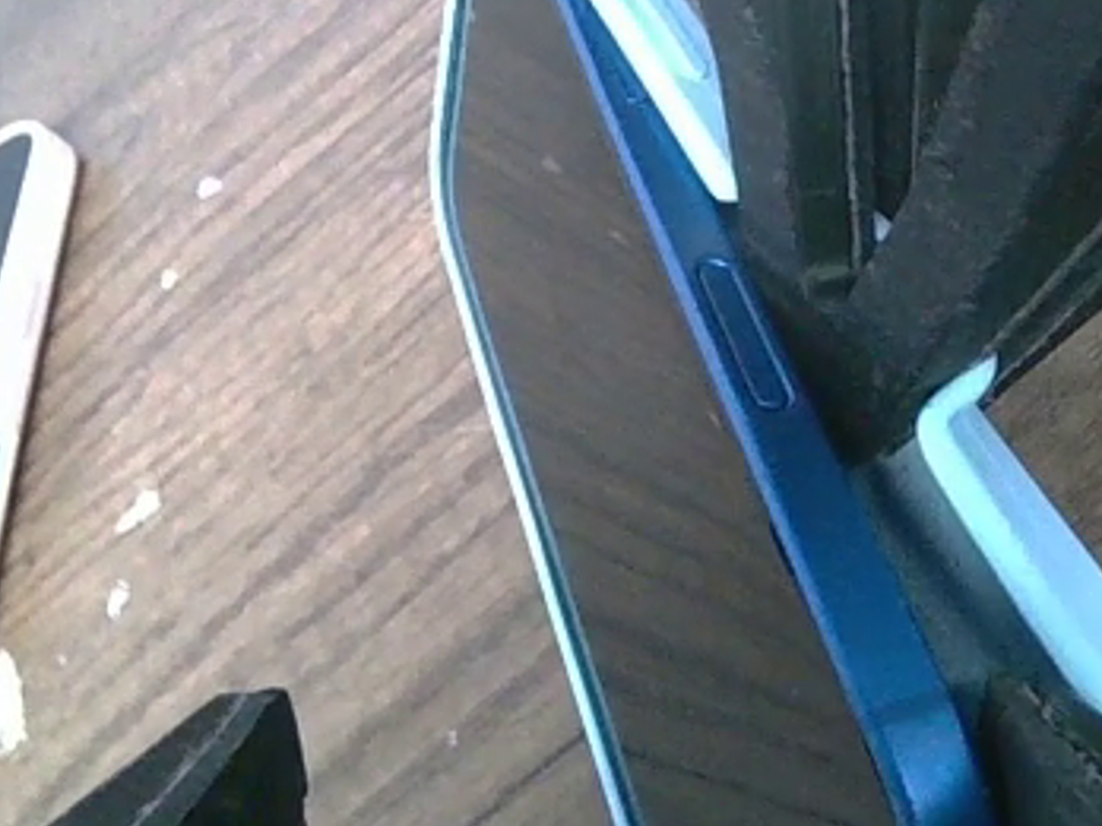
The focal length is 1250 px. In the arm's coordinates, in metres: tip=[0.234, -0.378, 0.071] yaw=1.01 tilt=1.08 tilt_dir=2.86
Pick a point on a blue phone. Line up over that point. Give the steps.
Blue phone: at (796, 799)
Where the gripper would land: (731, 805)
Gap right in the picture ≈ 0.008 m
Gap up in the picture ≈ -0.001 m
Picture right, in the arm's axes = (cos(yaw), sin(yaw)) = (cos(1.01), sin(1.01)) = (0.532, 0.847)
Picture up, in the arm's axes = (-sin(yaw), cos(yaw)) = (-0.847, 0.532)
Move = gap right × picture right + gap up × picture up = 0.008 × (0.532, 0.847) + (-0.001) × (-0.847, 0.532) = (0.005, 0.006) m
Target = tip + move = (0.234, -0.378) + (0.005, 0.006) = (0.239, -0.372) m
Length of the move = √(0.005² + 0.006²) = 0.008 m
Lined up before the move (within 0.02 m)? 0.008 < 0.02, so yes
